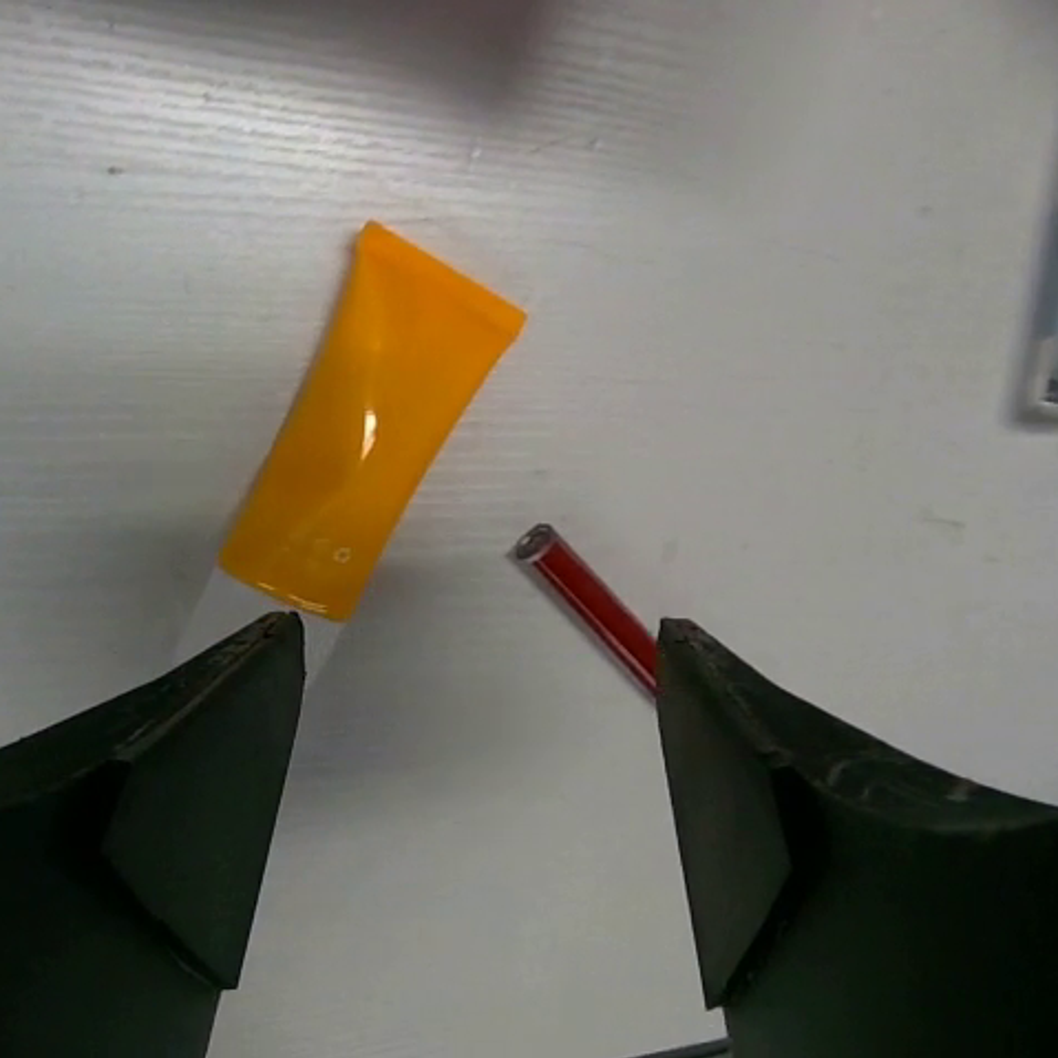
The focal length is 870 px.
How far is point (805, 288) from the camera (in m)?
0.243
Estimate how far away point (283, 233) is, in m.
0.200
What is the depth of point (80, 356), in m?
0.196
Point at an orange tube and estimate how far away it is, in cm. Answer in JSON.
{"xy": [418, 332], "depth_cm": 20.6}
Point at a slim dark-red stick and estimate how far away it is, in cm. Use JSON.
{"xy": [540, 551], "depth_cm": 23.6}
